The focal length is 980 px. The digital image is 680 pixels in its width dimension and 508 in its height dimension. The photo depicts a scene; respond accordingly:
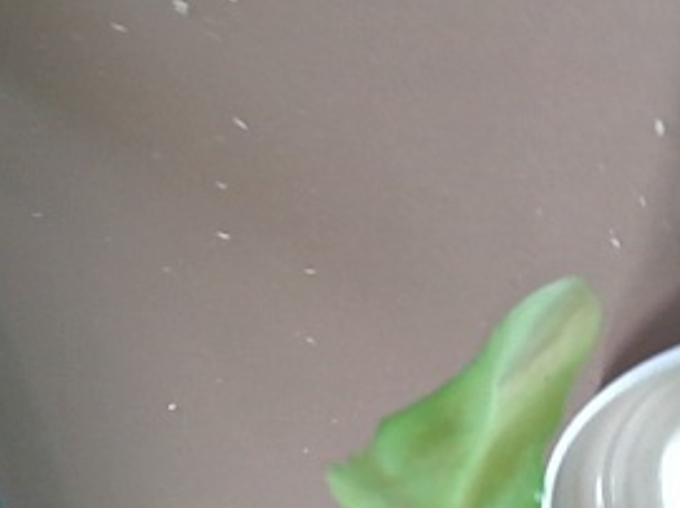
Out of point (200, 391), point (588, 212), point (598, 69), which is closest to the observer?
point (598, 69)

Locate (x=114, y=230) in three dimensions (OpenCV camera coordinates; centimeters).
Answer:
(-8.2, -0.9, 38.1)

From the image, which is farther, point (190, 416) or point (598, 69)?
point (190, 416)

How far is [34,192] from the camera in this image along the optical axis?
15.49 inches

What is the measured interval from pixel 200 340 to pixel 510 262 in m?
0.153

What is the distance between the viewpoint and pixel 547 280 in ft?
0.934

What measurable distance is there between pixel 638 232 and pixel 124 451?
0.999 feet

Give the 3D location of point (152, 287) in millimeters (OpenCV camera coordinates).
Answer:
(-70, 13, 391)

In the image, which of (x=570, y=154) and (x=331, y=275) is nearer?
(x=570, y=154)

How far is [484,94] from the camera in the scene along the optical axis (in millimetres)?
257

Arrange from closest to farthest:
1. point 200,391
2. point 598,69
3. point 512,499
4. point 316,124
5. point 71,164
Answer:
point 512,499 < point 598,69 < point 316,124 < point 71,164 < point 200,391

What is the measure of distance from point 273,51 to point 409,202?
0.059m

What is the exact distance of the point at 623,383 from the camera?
255 millimetres

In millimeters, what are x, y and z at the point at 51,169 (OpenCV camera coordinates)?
(-104, -31, 380)

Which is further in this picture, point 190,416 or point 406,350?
point 190,416

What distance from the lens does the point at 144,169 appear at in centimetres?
35.2

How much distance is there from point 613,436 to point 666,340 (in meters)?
0.033

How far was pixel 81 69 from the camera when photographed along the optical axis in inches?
13.31

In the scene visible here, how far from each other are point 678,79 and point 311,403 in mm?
208

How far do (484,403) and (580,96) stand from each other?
0.124 m

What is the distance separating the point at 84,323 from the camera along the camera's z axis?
43.2 cm

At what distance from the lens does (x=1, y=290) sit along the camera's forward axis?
45.2 centimetres

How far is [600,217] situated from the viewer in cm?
26.0
